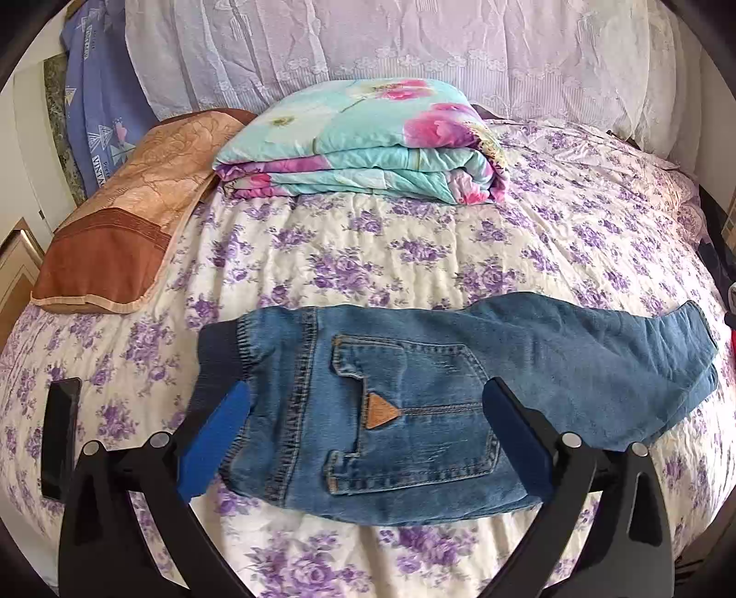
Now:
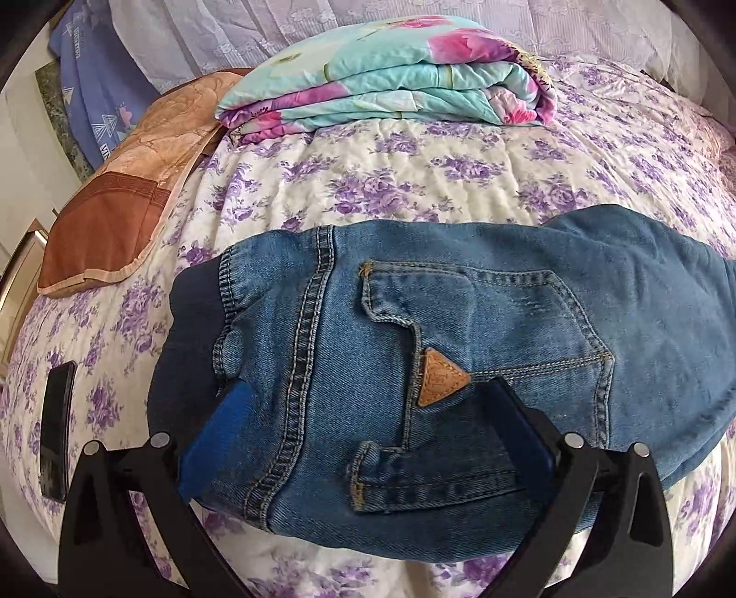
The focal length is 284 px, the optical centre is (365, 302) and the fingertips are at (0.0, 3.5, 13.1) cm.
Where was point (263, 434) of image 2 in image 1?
[273, 444]
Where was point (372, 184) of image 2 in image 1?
[342, 263]
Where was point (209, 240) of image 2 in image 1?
[213, 295]
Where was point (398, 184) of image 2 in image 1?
[363, 263]
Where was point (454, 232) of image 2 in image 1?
[398, 316]
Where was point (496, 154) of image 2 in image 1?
[445, 236]
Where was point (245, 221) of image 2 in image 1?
[242, 282]
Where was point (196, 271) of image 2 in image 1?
[216, 331]
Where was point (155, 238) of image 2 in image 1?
[159, 279]
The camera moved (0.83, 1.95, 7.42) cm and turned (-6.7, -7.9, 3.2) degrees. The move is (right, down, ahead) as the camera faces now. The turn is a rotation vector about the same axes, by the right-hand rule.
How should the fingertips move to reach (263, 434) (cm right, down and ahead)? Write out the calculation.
Match in image 1: (273, 444)
Lens distortion: large, but it mostly cancels out here
Without the rotation = (273, 444) rotated by (6.7, 7.9, -3.2) degrees = (324, 404)
Shift in x = 324 − 263 = 61 px
Pixels from centre = 324 − 365 = -41 px
Depth = (focal length × move right − pixels from centre × move ahead) / shift = (284 × 0.83 − (-41) × 7.42) / 61 = (235.72 − (-304.22)) / 61 = 539.94 / 61 = 8.9 cm
Right of the camera ≈ -3.6 cm
Down from the camera ≈ 4.7 cm
From the fingertips = (right, down, depth) − fingertips = (-3.6, 4.7, 8.9) − (0.0, 3.5, 13.1) = (-3.6, 1.2, -4.2) cm
Between the fingers? maybe
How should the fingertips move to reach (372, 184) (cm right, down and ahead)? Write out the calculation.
Match in image 1: (342, 263)
Lens distortion: too large to triangulate
Estimated depth ≈ 21.7 cm
Right of the camera ≈ 0.6 cm
Down from the camera ≈ -9.6 cm
From the fingertips = (right, down, depth) − fingertips = (0.6, -9.6, 21.7) − (0.0, 3.5, 13.1) = (0.6, -13.1, 8.6) cm
Between the fingers? no
